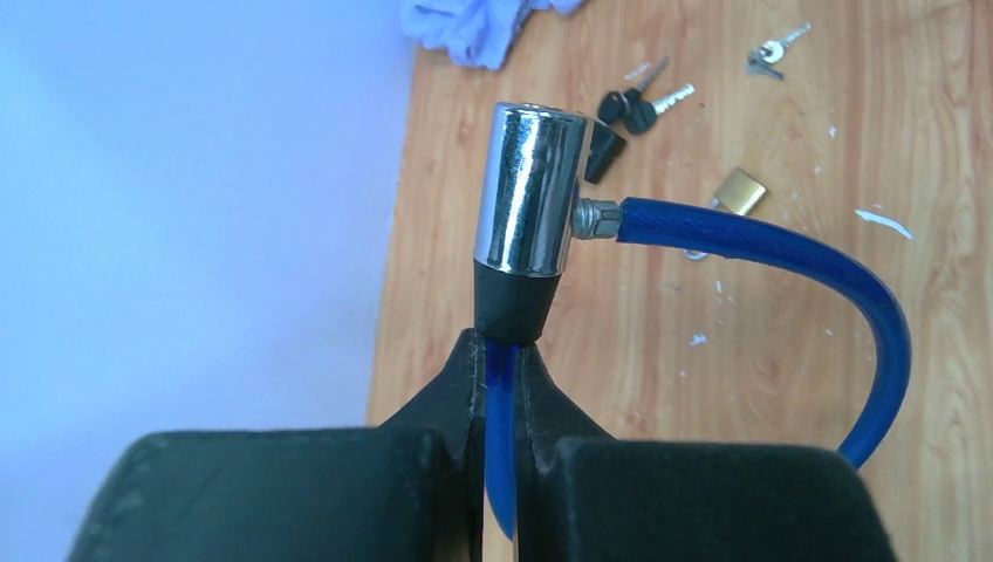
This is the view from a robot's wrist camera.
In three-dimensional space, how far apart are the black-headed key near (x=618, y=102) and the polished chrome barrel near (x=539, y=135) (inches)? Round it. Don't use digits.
fifteen inches
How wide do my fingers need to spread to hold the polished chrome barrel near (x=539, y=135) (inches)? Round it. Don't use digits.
one inch
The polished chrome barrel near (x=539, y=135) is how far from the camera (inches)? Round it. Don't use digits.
four inches
